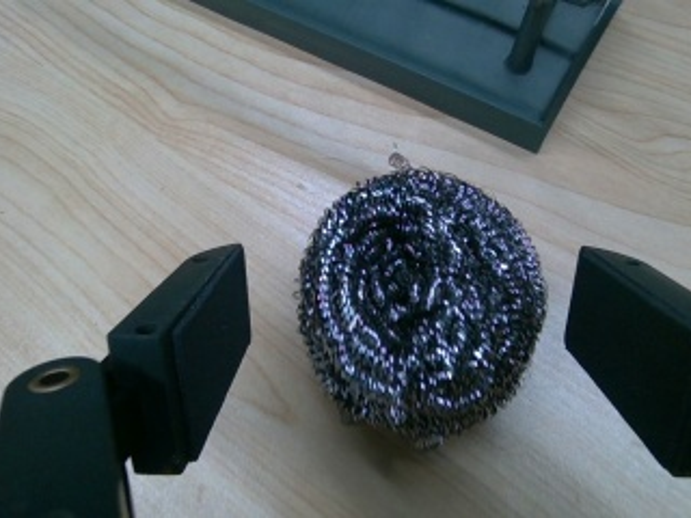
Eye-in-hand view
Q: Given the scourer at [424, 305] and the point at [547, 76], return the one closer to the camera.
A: The scourer at [424, 305].
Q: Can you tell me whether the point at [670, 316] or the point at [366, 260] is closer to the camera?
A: The point at [670, 316].
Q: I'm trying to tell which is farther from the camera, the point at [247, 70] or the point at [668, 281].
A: The point at [247, 70].
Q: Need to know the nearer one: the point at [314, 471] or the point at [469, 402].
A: The point at [469, 402].
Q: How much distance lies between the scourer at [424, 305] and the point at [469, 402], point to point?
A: 0.024 m.
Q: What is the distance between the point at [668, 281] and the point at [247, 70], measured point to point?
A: 0.168 m.
